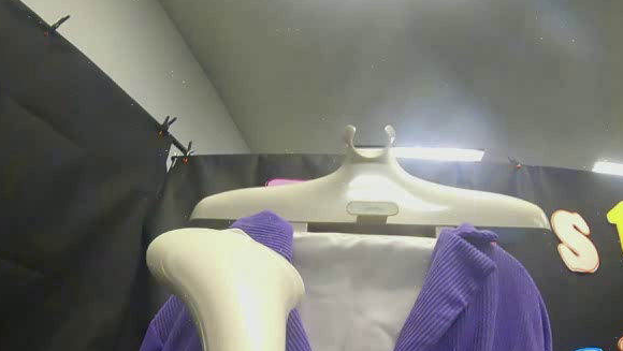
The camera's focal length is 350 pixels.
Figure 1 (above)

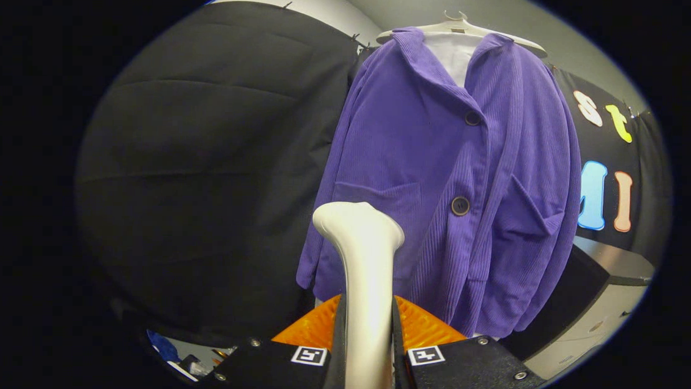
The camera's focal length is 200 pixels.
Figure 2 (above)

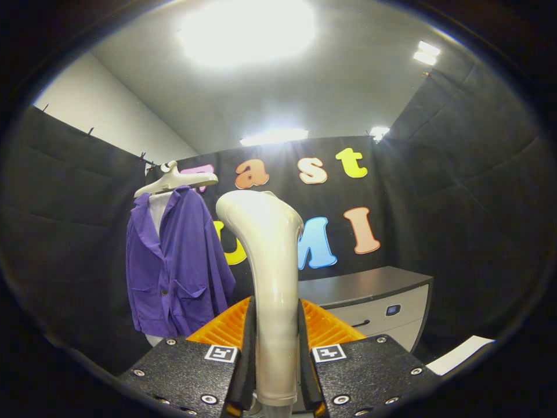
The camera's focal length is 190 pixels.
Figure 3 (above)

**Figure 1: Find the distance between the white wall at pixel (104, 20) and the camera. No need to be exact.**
4 ft

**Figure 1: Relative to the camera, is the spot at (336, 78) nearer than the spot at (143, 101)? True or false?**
false

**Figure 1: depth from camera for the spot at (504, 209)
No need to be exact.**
1 ft

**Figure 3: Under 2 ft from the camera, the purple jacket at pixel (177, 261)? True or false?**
true

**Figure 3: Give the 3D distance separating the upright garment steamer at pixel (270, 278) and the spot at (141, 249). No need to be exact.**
2 ft

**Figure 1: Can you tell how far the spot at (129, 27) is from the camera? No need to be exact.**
5 ft

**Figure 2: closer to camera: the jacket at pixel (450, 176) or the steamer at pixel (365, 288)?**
the steamer

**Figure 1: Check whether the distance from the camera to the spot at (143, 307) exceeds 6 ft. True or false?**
false

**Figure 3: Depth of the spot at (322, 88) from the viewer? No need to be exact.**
7 ft

